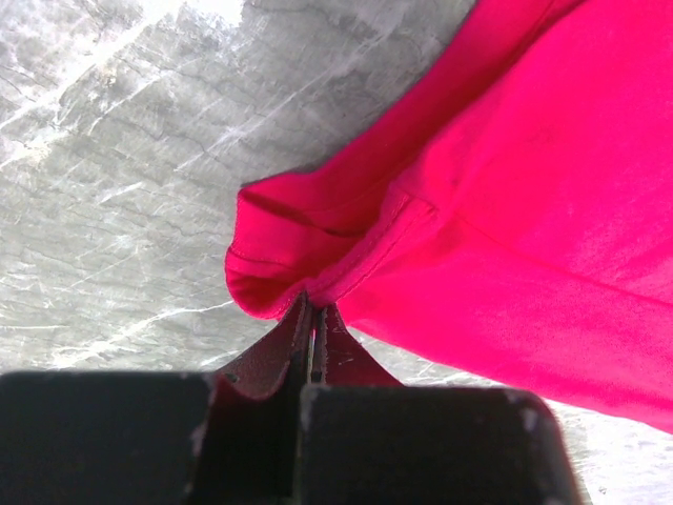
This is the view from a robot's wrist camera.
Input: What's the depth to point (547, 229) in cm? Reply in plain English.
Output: Relative to the camera, point (547, 229) sits at a depth of 16.1 centimetres.
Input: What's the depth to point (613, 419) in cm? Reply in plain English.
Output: Relative to the camera, point (613, 419) sits at a depth of 31.2 centimetres.
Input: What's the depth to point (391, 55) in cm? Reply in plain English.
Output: Relative to the camera, point (391, 55) sits at a depth of 11.5 centimetres.
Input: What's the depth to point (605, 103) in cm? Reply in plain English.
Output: Relative to the camera, point (605, 103) sits at a depth of 12.6 centimetres.
